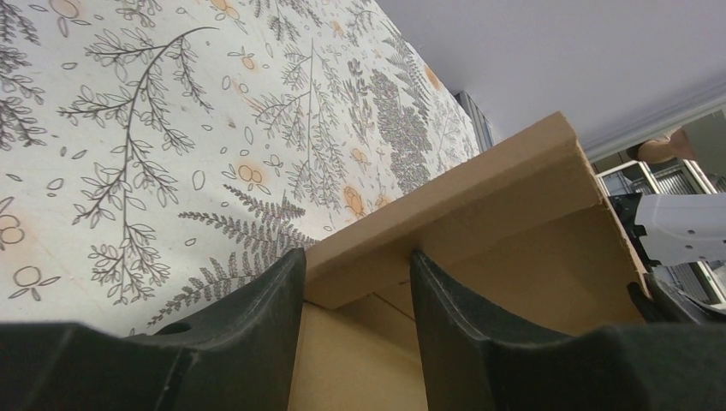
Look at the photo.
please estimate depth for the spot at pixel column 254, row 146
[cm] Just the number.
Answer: 19.6
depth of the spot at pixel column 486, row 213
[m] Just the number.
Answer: 0.127
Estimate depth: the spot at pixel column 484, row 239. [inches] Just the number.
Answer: 5.4
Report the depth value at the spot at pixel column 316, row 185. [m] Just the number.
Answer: 0.224
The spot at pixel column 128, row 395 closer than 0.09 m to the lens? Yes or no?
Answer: Yes.
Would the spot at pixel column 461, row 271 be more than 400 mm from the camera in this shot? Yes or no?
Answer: No.
